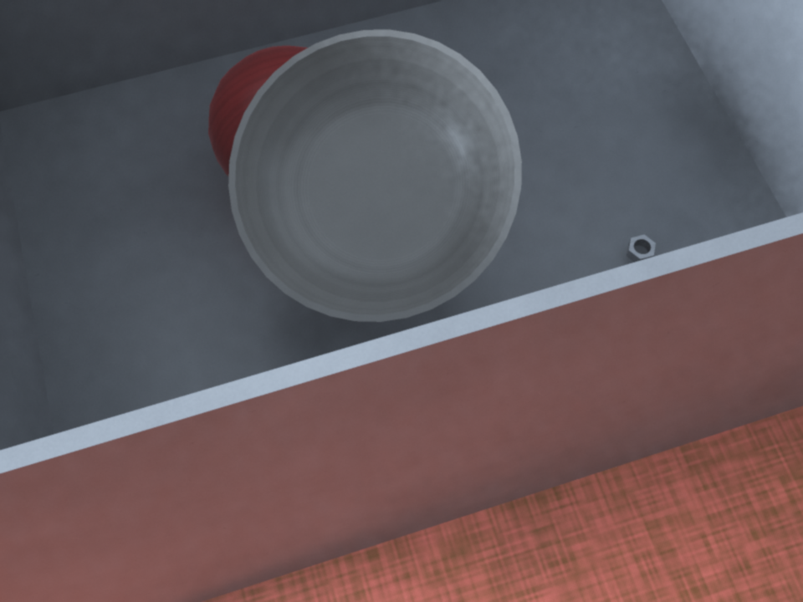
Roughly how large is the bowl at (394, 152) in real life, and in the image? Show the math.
Physical span ≈ 12.9 cm
Edge pixels: (278, 286), (472, 64)
Span in the image = sqrt((472 - 278)^2 + (286 - 64)^2) = 295 px
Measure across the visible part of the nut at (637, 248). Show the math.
Physical span ≈ 1.6 cm
Edge pixels: (626, 252), (655, 243)
Span in the image = sqrt((655 - 626)^2 + (252 - 243)^2) = 30 px
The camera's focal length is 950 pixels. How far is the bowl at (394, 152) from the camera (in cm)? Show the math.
Depth = focal length * physical span / span in the image = 950 * 12.9 / 295 = 41.5 cm
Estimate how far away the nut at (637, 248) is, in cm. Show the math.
Depth = focal length * physical span / span in the image = 950 * 1.6 / 30 = 50.7 cm
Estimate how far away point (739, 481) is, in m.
0.447
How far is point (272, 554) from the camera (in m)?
0.387
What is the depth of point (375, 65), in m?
0.435
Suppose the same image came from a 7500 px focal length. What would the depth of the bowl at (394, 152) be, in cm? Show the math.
Depth = focal length * physical span / span in the image = 7500 * 12.9 / 295 = 328.0 cm
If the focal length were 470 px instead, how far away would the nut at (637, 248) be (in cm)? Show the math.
Depth = focal length * physical span / span in the image = 470 * 1.6 / 30 = 25.1 cm
